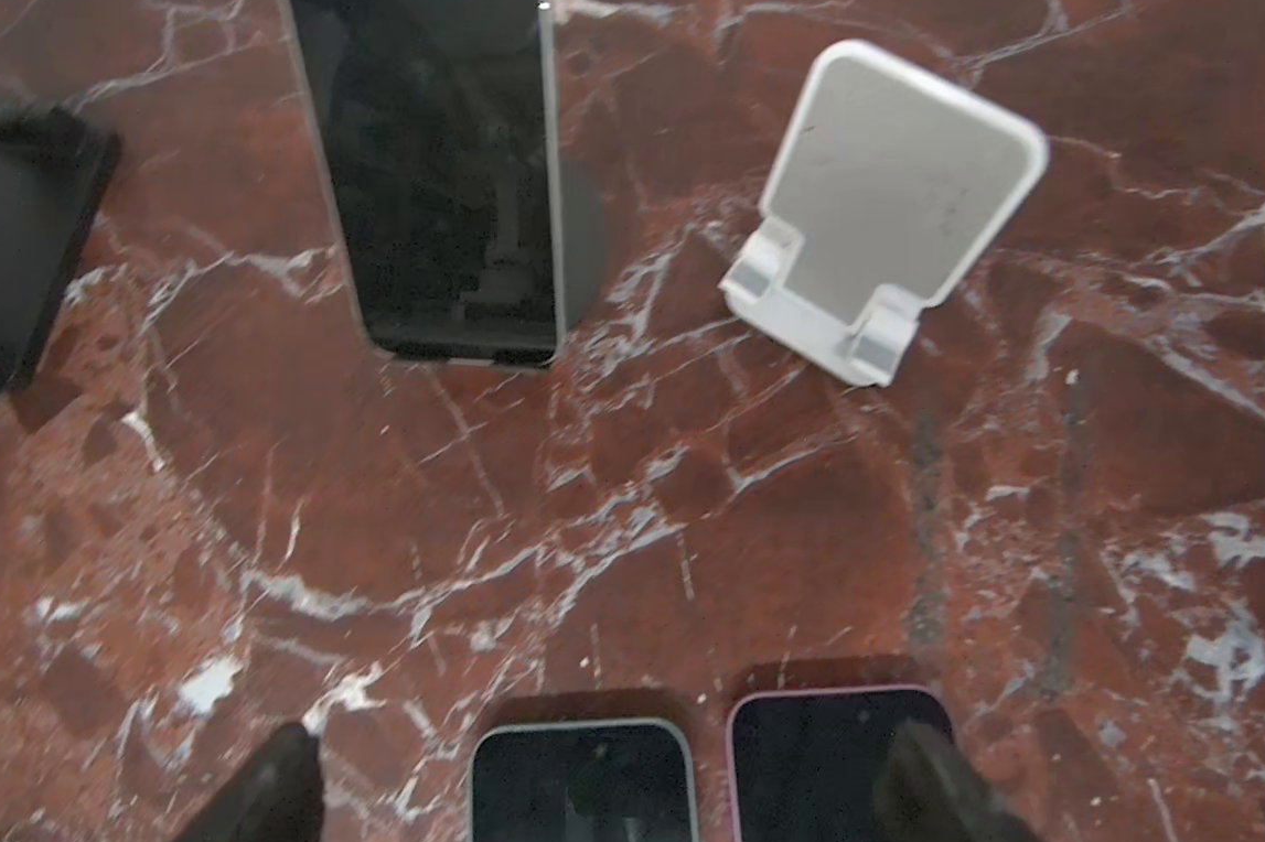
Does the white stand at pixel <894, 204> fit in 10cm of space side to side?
Yes.
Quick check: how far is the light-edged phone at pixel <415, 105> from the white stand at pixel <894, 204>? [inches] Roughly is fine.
6in.
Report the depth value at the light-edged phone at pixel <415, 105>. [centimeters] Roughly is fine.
21cm.
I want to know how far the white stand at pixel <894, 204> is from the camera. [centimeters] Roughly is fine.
23cm.
